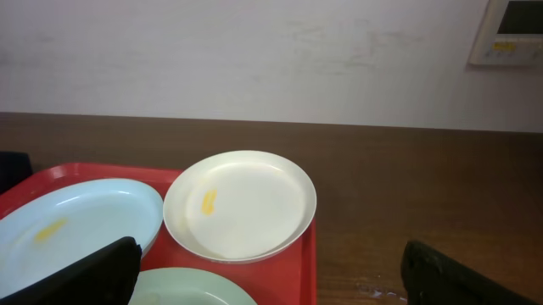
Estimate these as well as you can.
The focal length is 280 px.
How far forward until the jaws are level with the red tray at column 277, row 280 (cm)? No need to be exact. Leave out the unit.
13
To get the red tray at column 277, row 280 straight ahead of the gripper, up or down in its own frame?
down
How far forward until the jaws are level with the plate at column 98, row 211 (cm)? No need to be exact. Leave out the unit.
22
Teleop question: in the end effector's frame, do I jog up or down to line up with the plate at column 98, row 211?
down
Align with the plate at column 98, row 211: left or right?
left
